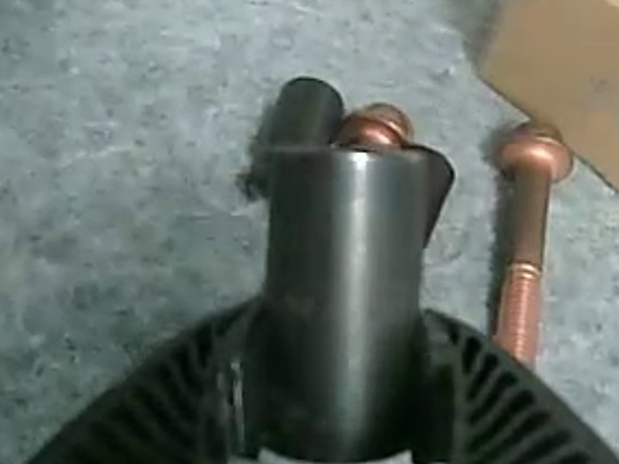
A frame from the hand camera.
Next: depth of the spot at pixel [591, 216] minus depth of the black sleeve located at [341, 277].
Approximately 13.6 cm
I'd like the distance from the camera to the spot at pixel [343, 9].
Approximately 28.6 cm
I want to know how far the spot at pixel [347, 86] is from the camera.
Approximately 26.7 cm
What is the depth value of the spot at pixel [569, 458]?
Approximately 9.7 cm
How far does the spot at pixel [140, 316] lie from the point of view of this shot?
Approximately 21.7 cm
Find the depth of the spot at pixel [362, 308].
Approximately 11.7 cm
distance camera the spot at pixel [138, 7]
Approximately 27.2 cm
